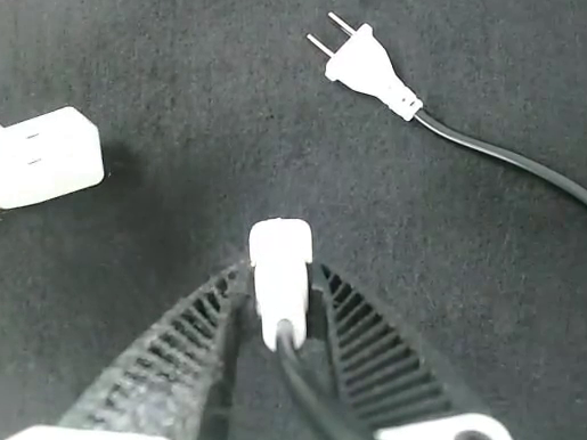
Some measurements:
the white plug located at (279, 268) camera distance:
125mm.
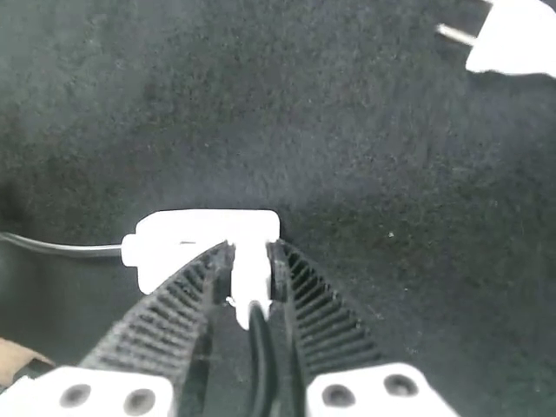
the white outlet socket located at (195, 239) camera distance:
138mm.
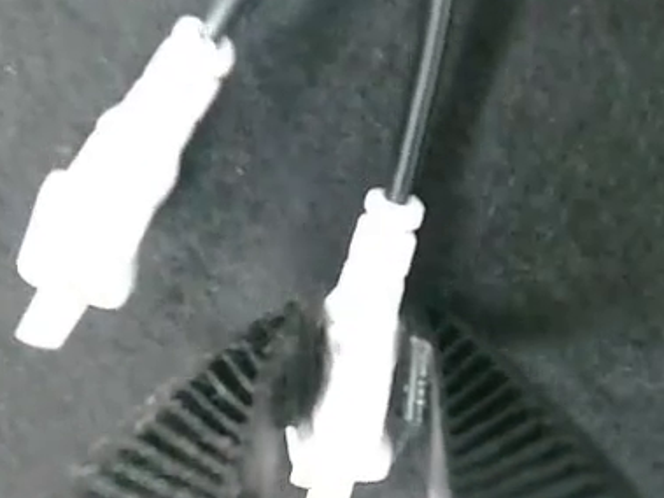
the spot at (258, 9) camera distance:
107mm.
